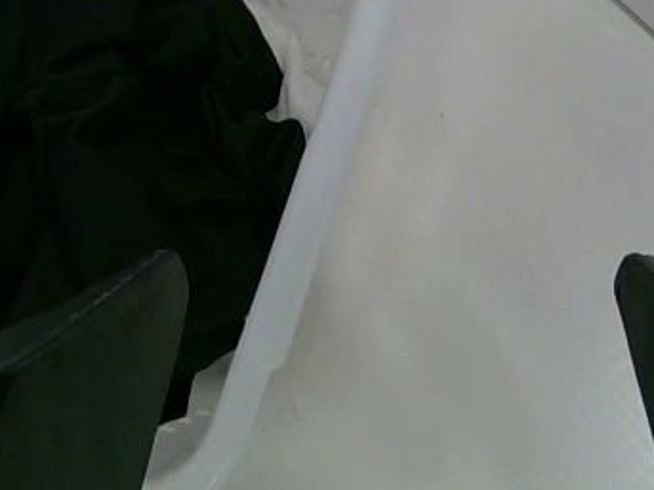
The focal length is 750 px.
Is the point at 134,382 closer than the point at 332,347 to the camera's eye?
Yes

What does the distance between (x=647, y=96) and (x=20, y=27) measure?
270 millimetres

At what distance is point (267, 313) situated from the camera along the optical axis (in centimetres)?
25.3

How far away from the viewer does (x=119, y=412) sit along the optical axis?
122mm

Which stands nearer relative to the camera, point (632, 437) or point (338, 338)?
point (632, 437)

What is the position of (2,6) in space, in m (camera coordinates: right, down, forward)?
(-0.118, -0.088, 0.280)

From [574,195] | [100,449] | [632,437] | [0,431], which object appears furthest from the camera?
[574,195]

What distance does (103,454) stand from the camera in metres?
0.117

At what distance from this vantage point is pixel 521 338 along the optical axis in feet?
1.076

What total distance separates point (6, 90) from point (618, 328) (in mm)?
260

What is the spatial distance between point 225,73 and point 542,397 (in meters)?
0.194

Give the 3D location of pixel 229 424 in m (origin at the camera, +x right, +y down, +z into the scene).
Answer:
(-0.030, 0.057, 0.249)

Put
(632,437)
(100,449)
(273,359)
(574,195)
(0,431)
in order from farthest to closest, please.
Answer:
(574,195), (632,437), (273,359), (100,449), (0,431)

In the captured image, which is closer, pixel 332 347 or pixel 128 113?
pixel 128 113

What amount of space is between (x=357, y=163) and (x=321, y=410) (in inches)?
4.70

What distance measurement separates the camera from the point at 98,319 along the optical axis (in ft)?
0.373

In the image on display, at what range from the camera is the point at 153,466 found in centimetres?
26.8

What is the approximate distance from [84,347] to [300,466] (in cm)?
25.0

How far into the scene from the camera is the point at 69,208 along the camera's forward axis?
10.26 inches

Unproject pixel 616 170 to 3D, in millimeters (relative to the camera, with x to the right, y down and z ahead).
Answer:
(135, -34, 332)

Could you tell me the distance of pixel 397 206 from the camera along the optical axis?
359 mm

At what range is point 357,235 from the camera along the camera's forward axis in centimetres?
36.2

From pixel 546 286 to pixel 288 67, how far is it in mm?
159
